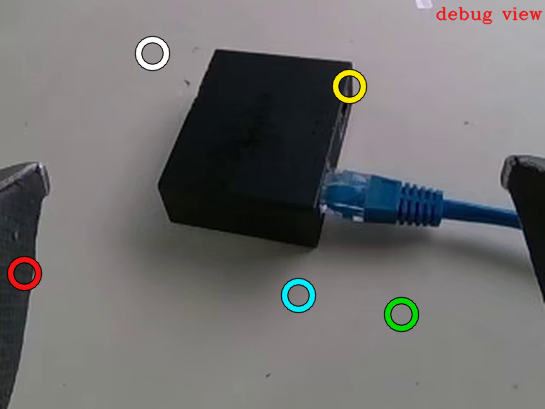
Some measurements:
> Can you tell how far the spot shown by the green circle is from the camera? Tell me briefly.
Roughly 16.9 cm from the viewpoint.
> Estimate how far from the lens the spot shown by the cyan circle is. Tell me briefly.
Close to 17.6 cm.
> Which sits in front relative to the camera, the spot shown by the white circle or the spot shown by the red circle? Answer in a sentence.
The spot shown by the red circle is the nearer one.
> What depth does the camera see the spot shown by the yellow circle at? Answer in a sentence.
The camera is 20.5 cm from the spot shown by the yellow circle.
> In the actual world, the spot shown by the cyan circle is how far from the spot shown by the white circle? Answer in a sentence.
It comes to 11.1 cm.
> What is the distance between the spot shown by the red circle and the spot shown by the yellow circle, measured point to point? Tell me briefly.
Just about 13.7 cm.
